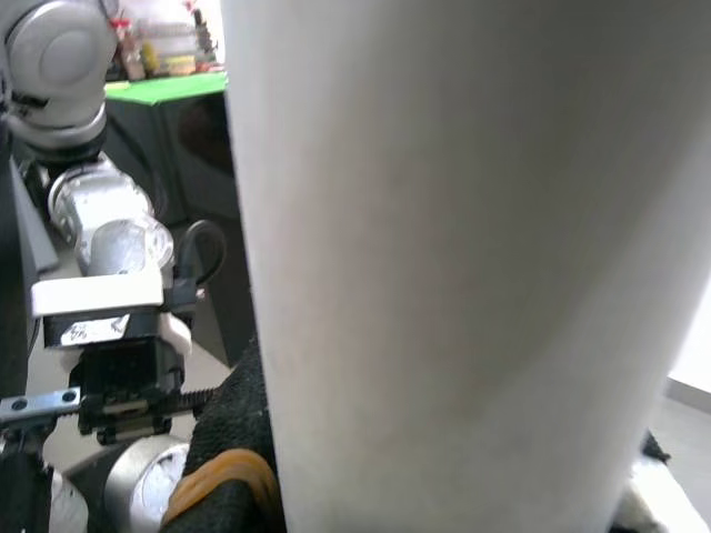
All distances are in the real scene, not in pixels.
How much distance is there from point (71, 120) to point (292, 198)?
1.207ft

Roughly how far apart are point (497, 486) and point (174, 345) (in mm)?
234

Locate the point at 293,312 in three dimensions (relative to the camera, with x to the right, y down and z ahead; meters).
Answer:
(-0.009, 0.007, 0.063)

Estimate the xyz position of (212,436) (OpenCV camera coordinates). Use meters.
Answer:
(-0.022, 0.028, 0.070)

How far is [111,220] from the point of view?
0.329m

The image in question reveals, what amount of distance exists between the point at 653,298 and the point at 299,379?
0.049m

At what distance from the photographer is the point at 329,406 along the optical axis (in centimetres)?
6.3

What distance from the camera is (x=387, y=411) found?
61 mm

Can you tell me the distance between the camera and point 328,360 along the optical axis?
62 millimetres

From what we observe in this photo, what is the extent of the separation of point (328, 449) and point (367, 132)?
0.045 meters

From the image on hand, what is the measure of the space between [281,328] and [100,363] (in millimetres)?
210

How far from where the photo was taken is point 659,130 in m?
0.053

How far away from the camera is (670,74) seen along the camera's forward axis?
5.1cm

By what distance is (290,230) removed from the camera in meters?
0.060

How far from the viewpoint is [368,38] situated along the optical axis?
5.1cm

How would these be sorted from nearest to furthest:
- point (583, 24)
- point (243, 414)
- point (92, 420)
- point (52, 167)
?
point (583, 24) < point (243, 414) < point (92, 420) < point (52, 167)

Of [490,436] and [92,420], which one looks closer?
[490,436]

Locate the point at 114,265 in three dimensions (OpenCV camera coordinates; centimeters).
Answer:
(-15.9, 0.4, 29.4)

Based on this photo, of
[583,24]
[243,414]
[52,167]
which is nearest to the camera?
[583,24]

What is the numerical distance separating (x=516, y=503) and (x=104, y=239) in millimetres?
321

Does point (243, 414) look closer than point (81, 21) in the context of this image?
Yes

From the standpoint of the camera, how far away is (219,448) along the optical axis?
69mm

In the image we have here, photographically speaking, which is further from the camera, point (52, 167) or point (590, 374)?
point (52, 167)
